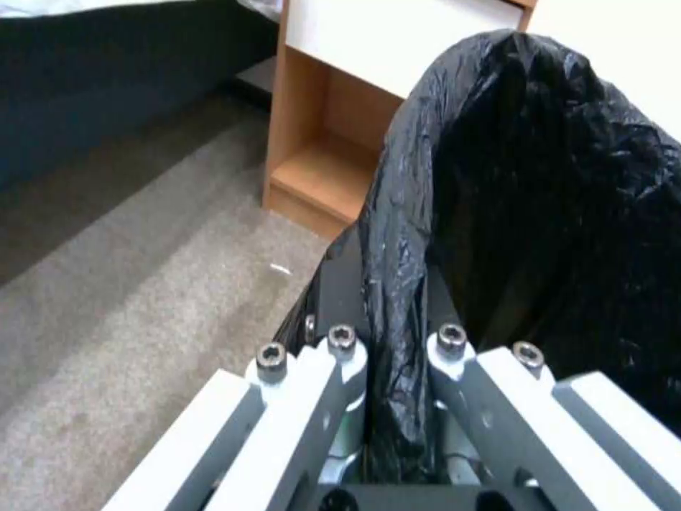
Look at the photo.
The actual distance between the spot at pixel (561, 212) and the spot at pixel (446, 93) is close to 108 millimeters.
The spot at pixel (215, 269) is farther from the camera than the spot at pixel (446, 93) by 512 millimeters.
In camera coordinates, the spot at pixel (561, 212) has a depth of 194 millimeters.
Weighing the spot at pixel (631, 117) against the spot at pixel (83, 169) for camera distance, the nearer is the spot at pixel (631, 117).
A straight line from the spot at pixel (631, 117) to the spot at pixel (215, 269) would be 610 millimeters long.
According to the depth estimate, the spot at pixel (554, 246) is 203 millimeters from the camera.
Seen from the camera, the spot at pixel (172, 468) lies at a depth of 62 millimeters.
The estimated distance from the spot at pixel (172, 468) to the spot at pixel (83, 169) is 843 millimeters.
